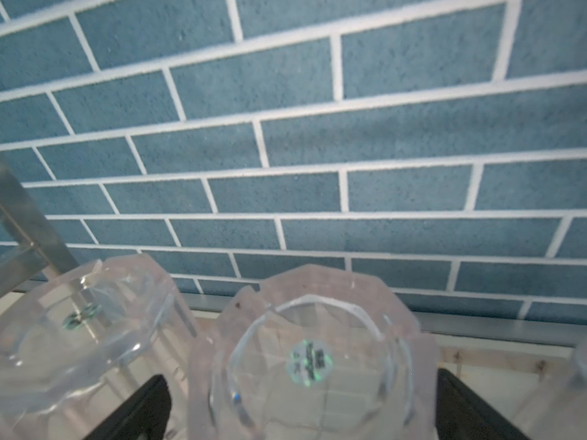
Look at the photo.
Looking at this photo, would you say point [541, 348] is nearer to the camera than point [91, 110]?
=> yes
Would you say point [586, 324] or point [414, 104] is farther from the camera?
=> point [586, 324]
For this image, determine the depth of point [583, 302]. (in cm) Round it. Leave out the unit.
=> 22
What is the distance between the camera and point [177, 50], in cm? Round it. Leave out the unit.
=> 20
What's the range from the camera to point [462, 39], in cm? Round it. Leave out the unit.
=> 15
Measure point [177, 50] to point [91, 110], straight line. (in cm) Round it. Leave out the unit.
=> 11
